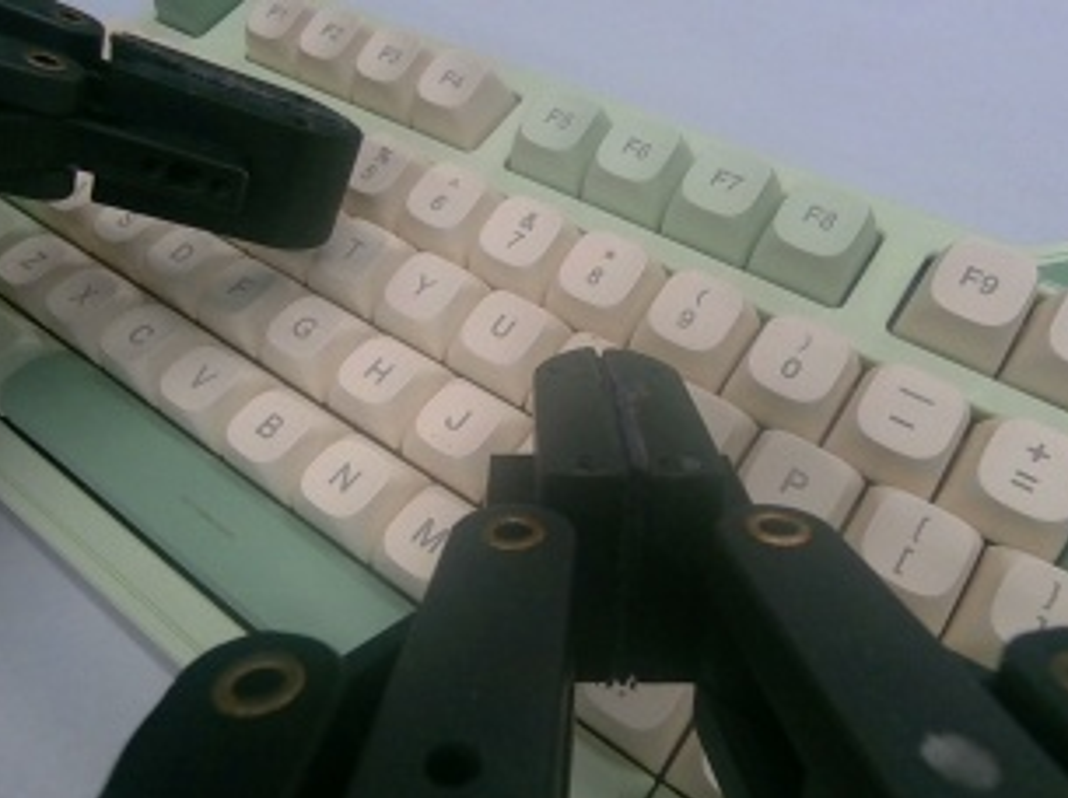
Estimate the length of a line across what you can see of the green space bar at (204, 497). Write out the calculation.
True size ~ 1.8 cm
Endpoints: (164, 552), (229, 465)
Apparent size = sqrt((229 - 164)**2 + (552 - 465)**2) = 109 px
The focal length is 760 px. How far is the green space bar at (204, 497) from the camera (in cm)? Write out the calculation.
Distance = focal length * true size / apparent size = 760 * 1.8 / 109 = 12.6 cm
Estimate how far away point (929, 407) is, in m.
0.116
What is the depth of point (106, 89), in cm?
11.3
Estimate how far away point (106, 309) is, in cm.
15.1
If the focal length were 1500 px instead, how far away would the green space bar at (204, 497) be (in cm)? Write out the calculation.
Distance = focal length * true size / apparent size = 1500 * 1.8 / 109 = 24.8 cm
